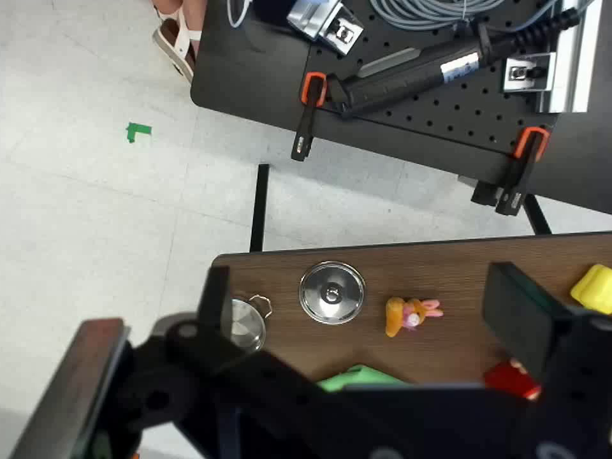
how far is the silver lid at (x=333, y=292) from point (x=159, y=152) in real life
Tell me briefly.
The straight-line distance between point (x=159, y=152) and the silver lid at (x=333, y=292) is 0.90 m.
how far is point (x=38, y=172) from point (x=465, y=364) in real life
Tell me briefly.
The straight-line distance between point (x=465, y=364) and point (x=38, y=172) is 1.35 m.
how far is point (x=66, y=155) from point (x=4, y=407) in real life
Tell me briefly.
The straight-line distance between point (x=4, y=407) and point (x=66, y=155) is 0.99 m.
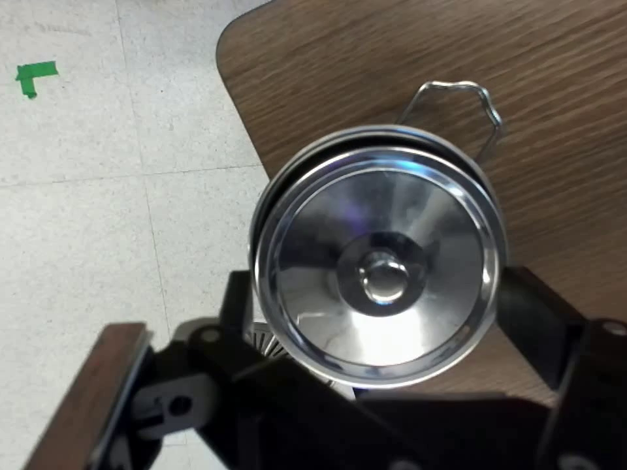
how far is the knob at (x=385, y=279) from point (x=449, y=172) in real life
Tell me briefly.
The straight-line distance between point (x=449, y=172) and the knob at (x=385, y=279) is 0.04 m.
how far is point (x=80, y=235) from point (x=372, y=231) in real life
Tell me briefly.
The straight-line distance between point (x=372, y=231) and point (x=80, y=235) is 0.92 m.
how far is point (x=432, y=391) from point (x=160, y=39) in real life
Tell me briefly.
The straight-line distance between point (x=160, y=39) and point (x=432, y=391) is 0.81 m.
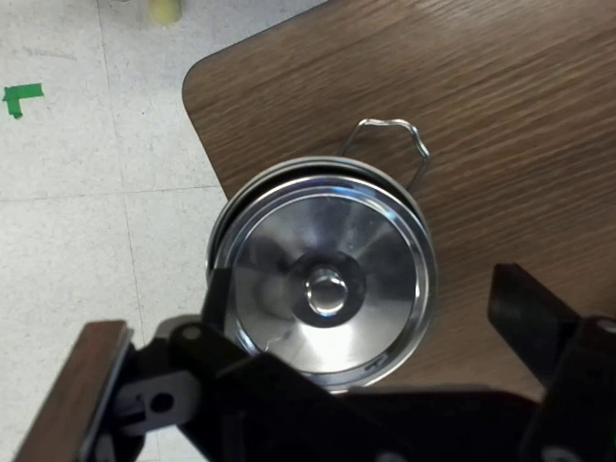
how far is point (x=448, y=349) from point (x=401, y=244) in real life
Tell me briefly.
The straight-line distance between point (x=401, y=244) and point (x=448, y=349) is 0.11 m.
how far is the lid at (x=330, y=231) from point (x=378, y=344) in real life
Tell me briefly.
The straight-line distance between point (x=378, y=344) and the lid at (x=330, y=231) is 0.05 m.
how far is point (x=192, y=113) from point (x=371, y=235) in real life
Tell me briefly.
The straight-line distance between point (x=371, y=235) and point (x=192, y=113) is 0.11 m.
